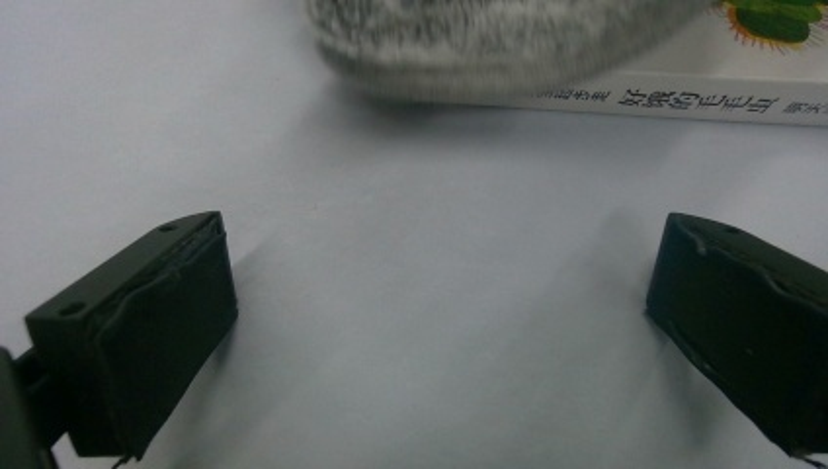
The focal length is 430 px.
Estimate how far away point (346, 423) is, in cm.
8.7
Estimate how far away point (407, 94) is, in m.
0.10
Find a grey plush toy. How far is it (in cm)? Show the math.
Pixel: (418, 49)
Endpoints: (321, 49), (643, 49)
Span in the image = 643 - 321 = 322 px
Physical span ≈ 7.5 cm
Distance from the camera = focal length × physical span / span in the image = 430 × 7.5 / 322 = 10.0 cm
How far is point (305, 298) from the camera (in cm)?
9.7
